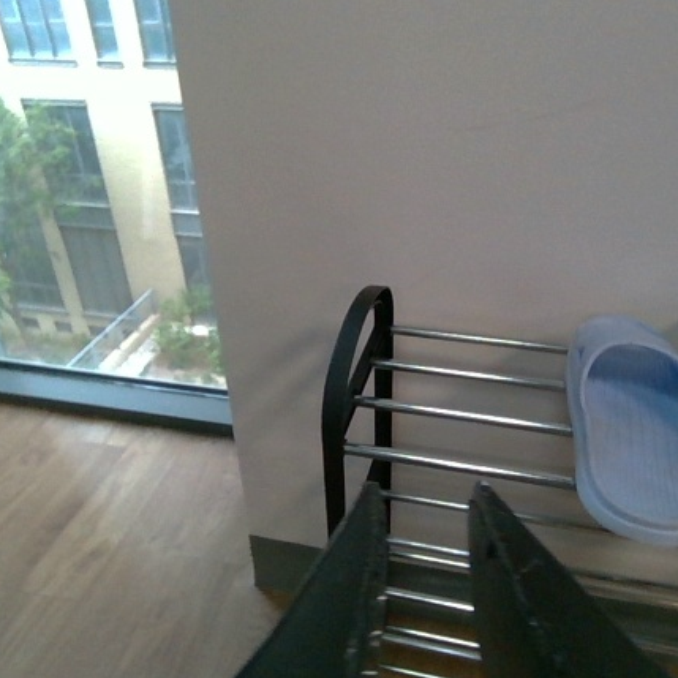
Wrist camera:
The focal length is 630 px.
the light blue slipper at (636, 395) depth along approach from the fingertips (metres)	0.320
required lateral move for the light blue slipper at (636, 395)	right
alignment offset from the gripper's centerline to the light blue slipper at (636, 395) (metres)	0.187 right, 0.190 down
